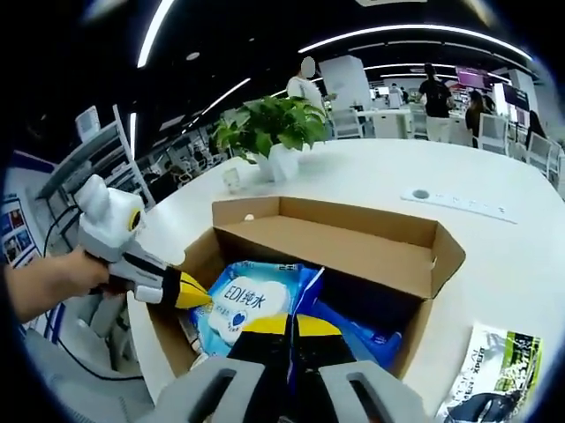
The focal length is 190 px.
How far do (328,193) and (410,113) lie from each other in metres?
2.763

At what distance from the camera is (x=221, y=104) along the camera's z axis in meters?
4.622

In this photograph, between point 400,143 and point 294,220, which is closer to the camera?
point 294,220

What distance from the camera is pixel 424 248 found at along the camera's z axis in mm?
203

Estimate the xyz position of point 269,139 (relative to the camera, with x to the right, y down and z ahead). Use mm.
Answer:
(-57, -238, 470)

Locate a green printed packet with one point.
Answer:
(493, 361)

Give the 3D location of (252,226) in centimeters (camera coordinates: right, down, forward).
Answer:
(-5.8, -0.1, 28.4)

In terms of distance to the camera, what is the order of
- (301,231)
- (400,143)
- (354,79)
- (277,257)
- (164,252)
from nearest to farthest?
(277,257), (301,231), (164,252), (400,143), (354,79)

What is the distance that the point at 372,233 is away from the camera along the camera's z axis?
10.43 inches

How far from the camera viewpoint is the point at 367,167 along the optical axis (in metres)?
0.526

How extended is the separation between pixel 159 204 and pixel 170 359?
1.409 m

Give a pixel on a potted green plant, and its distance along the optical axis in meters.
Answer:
[269, 133], 0.496 meters

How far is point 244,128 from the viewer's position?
498mm

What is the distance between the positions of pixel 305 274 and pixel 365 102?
5.537 m

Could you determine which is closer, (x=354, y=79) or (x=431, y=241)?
(x=431, y=241)

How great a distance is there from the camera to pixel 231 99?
4651 millimetres

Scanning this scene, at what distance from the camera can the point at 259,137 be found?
1.513ft

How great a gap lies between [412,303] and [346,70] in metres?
5.820

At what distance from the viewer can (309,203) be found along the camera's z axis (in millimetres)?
334
